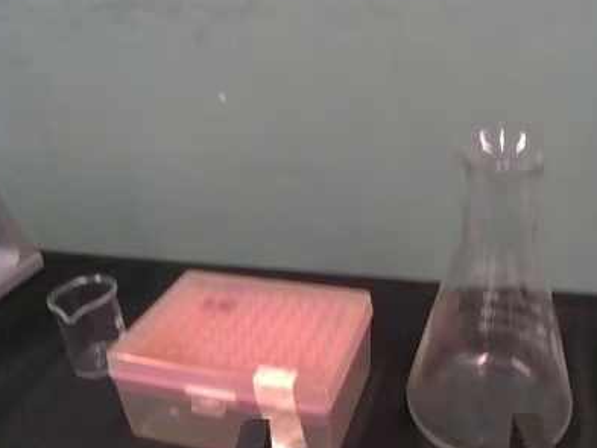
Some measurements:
Give me the depth of the pink box at pixel (245,357).
1) 20.0 in 2) 11.5 in
2

Please compute the straight-line distance between pixel (240,321) and the pink box at pixel (245,357).
1) 2.0 in 2) 5.5 in 3) 3.3 in 4) 1.2 in
4

Which object, pixel (240,321) or pixel (181,49), has more distance to the camera?
1) pixel (240,321) 2) pixel (181,49)
2

What distance is pixel (284,293) from the camera at?
1) 13.3 in 2) 6.4 in 3) 3.1 in
1

From this vantage point, how far off is pixel (211,222)?
1) 31.1 in 2) 12.0 in 3) 7.4 in 4) 19.3 in
1

